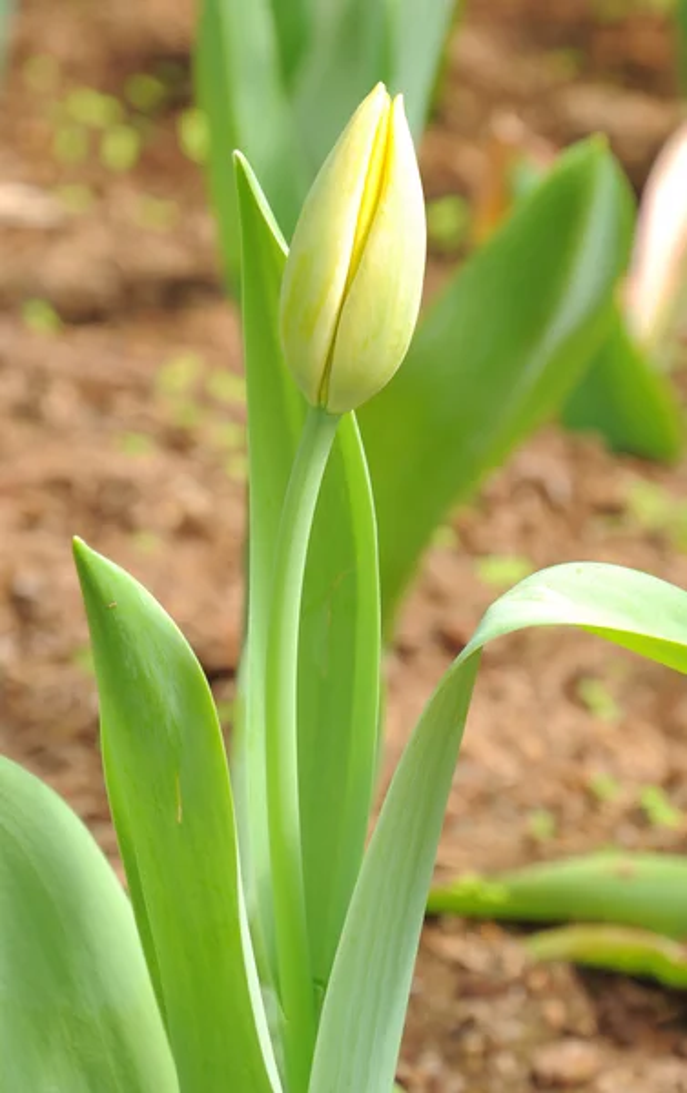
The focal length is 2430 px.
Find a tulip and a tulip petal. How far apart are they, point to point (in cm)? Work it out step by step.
Tulip: pixel (358, 263), depth ≈ 43.1 cm
Tulip petal: pixel (328, 248), depth ≈ 42.8 cm
Offset in the image plane ≈ 0.6 cm
Depth offset = 43.1 - 42.8 = 0.3 cm
Total distance = sqrt(offset in the image plane^2 + depth offset^2) = sqrt(0.6^2 + 0.3^2) = 0.7 cm
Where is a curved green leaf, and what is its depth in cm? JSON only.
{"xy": [325, 609], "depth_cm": 52.7}
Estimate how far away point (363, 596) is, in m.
0.514
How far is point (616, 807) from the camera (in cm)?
78.6
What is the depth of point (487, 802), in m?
0.782
